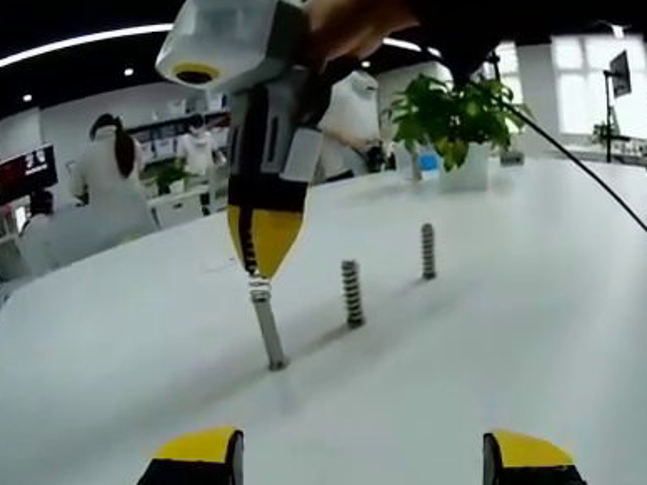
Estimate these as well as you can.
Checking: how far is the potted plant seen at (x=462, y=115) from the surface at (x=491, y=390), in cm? 78.6 centimetres
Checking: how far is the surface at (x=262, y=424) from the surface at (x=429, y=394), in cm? 10.5 centimetres
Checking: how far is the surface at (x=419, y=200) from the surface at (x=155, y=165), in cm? 511.5 centimetres
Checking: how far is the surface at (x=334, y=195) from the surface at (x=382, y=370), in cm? 88.2 centimetres
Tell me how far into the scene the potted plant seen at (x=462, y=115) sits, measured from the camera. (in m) 0.804 metres, roughly.
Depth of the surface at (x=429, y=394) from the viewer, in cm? Roughly 19.5 centimetres.
